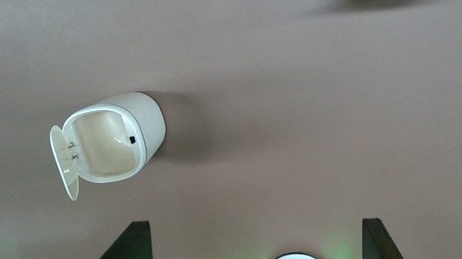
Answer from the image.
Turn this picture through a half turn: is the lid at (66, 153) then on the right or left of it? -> Right
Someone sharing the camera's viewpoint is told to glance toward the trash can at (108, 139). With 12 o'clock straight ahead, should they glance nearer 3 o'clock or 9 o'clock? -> 9 o'clock
